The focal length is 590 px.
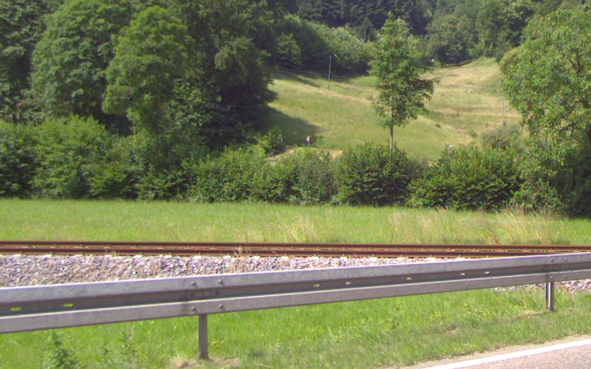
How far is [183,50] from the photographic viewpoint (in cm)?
4718

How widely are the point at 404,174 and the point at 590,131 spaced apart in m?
12.3

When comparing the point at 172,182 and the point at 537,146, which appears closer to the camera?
the point at 537,146

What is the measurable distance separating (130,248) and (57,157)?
3732cm

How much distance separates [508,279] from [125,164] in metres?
43.1

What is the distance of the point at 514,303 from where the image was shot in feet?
28.1

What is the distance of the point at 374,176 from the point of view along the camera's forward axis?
131 feet

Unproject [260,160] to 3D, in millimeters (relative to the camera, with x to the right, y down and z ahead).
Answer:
(-2549, -1844, 47181)

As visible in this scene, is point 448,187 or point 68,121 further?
point 68,121

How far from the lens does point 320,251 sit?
13.7 meters

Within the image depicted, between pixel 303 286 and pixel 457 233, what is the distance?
12559 millimetres

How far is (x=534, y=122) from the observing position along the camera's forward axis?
32374 mm

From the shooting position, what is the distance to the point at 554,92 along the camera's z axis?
98.1 feet

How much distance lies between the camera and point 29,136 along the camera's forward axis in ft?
165

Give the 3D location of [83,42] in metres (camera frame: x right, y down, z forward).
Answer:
(-25.67, -16.80, 78.29)

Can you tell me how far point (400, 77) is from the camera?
4069cm

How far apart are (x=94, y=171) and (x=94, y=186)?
3.68 feet

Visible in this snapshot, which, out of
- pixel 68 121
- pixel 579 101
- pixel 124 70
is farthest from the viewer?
pixel 68 121

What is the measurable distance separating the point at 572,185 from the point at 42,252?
3077 centimetres

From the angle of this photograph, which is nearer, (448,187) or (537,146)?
(537,146)

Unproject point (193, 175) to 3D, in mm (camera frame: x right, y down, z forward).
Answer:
(-7549, -692, 46846)

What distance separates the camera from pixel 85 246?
14.2m

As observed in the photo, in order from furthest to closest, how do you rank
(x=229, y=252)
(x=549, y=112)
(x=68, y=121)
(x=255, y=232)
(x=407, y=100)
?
(x=68, y=121) > (x=407, y=100) > (x=549, y=112) > (x=255, y=232) > (x=229, y=252)
